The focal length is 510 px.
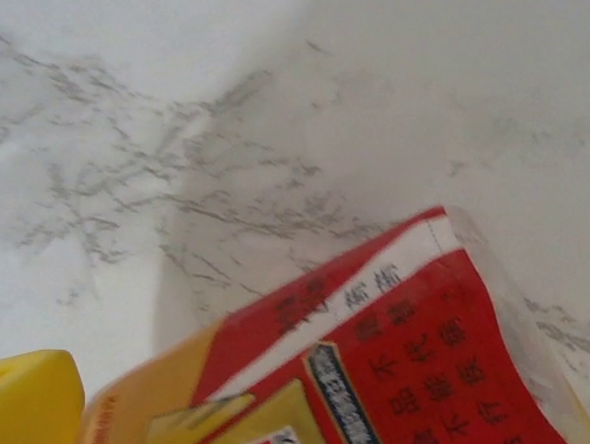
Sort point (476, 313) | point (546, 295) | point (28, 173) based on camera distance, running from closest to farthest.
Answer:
point (476, 313) → point (546, 295) → point (28, 173)

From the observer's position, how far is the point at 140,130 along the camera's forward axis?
0.521 ft

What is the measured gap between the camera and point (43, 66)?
0.17 meters

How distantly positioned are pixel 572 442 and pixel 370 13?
11.3 centimetres

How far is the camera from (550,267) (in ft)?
0.41

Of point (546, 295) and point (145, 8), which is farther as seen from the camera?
point (145, 8)

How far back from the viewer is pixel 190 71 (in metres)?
0.15

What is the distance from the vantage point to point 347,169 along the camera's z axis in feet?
0.46

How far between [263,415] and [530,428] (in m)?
0.04

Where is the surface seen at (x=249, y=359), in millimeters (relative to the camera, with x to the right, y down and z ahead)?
(-8, 24, 90)

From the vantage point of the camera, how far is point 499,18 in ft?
0.42

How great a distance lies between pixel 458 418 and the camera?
0.07 metres

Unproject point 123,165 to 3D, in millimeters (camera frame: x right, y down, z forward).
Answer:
(-52, -17, 160)

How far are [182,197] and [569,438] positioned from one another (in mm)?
117

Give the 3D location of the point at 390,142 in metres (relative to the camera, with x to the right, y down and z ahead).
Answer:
(0.026, -0.021, 0.136)

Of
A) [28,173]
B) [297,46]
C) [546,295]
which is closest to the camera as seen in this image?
[546,295]

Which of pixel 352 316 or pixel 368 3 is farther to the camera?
pixel 368 3

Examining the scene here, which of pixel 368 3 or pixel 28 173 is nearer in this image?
pixel 368 3

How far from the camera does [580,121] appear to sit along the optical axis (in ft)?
0.40

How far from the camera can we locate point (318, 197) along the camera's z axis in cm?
14.2

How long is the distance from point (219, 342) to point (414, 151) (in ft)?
0.23

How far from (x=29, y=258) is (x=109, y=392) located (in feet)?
0.25

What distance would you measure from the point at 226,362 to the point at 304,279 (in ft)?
0.07
